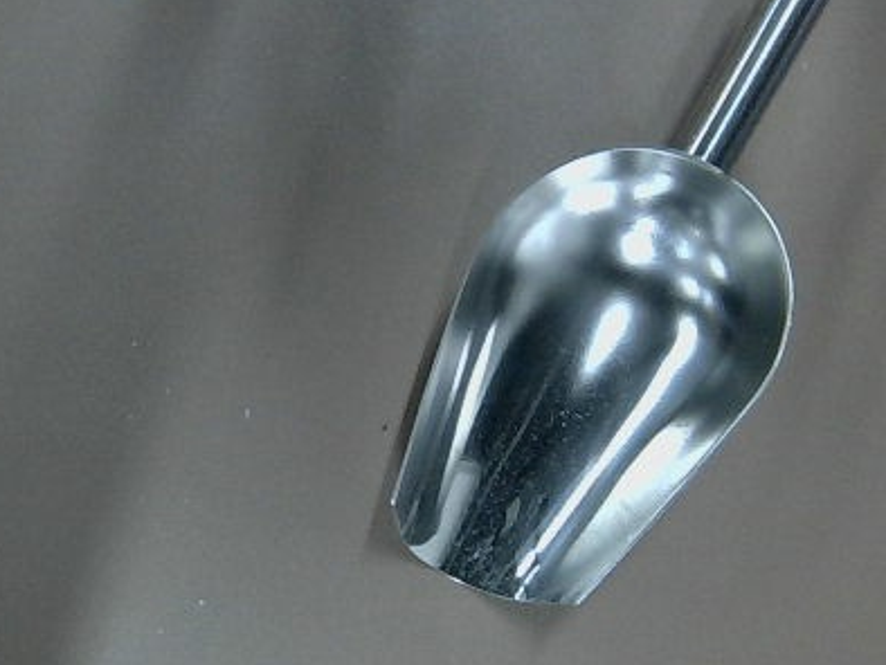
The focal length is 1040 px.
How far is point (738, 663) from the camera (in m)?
0.353
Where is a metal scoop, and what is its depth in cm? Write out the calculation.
Pixel: (615, 333)
Opposite edges: (577, 159), (786, 333)
Size in pixels = √((786 − 577)² + (333 − 159)²) = 272 px
True size ≈ 8.1 cm
Distance = focal length × true size / size in pixels = 1040 × 8.1 / 272 = 31.0 cm
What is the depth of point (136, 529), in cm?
34.0
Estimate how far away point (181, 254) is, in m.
0.341
